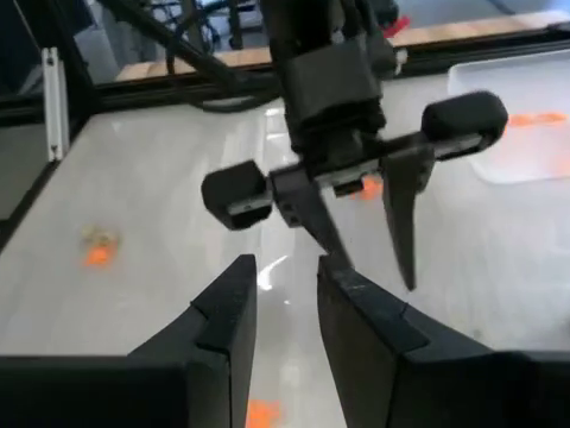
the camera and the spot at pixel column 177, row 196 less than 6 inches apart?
No
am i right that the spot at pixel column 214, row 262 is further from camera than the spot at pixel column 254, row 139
No
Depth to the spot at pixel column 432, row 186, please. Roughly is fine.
15 inches
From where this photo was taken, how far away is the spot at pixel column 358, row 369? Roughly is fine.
3 inches
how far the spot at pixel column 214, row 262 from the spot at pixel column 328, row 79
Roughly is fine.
8 inches
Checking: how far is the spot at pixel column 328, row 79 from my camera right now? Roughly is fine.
8 inches
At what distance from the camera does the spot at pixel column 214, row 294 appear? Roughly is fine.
3 inches
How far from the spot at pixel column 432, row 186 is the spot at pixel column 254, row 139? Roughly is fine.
8 inches
